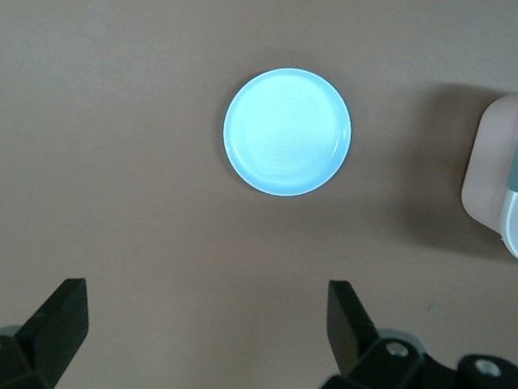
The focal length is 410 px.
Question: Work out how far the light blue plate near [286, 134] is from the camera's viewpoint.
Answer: 61.0 cm

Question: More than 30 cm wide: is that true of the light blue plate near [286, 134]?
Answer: no

